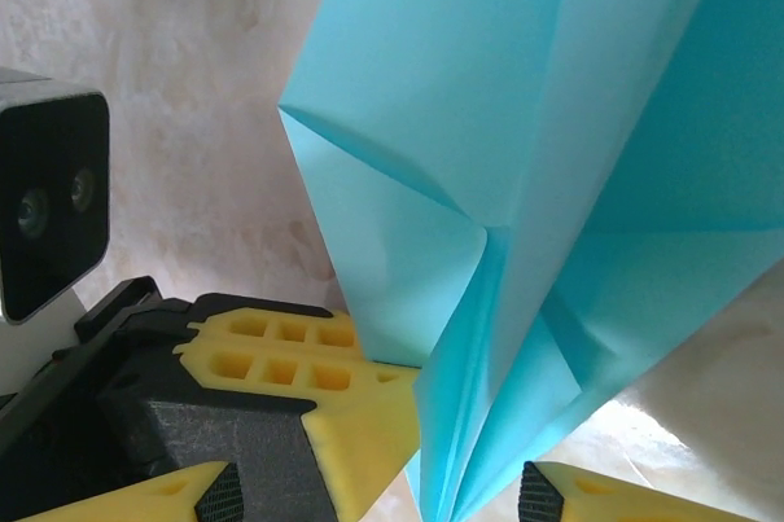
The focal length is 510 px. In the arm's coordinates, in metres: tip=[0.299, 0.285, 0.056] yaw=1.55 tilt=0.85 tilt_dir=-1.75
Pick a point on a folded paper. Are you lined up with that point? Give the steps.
Folded paper: pixel (508, 172)
Going straight down, the gripper lands at: (492, 418)
Offset right in the picture ≈ -0.005 m (as if seen from straight overhead; perspective puts the point's pixel right of the landing spot)
Offset up in the picture ≈ 0.054 m
Picture right, in the arm's axes = (cos(yaw), sin(yaw)) = (cos(1.55), sin(1.55)) = (0.021, 1.000)
Picture up, in the arm's axes = (-sin(yaw), cos(yaw)) = (-1.000, 0.021)
Move = offset right × picture right + offset up × picture up = -0.005 × (0.021, 1.000) + 0.054 × (-1.000, 0.021) = (-0.054, -0.004) m
New position = tip + move = (0.299, 0.285) + (-0.054, -0.004) = (0.245, 0.281) m
Length of the move = √((-0.054)² + (-0.004)²) = 0.054 m
Lined up (within 0.02 m)? 0.054 ≥ 0.02, so no
